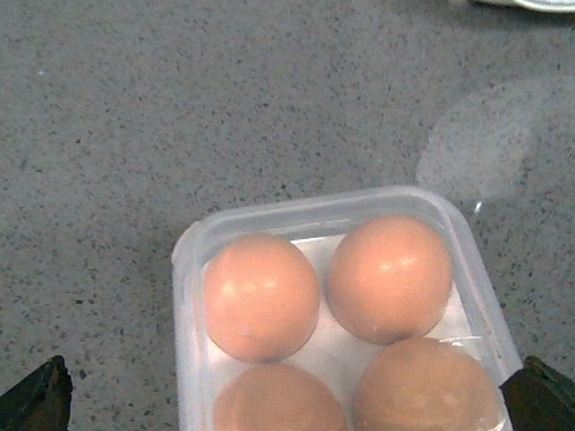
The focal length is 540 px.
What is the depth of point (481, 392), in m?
0.148
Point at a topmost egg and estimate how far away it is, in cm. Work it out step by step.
Location: (390, 268)
Opposite edges: (389, 215), (389, 342)
Size in pixels = 342 − 215 = 127 px
Actual size ≈ 4.1 cm
Depth = focal length × actual size / size in pixels = 540 × 4.1 / 127 = 17.4 cm
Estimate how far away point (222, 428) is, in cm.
15.0
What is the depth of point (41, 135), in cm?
29.1
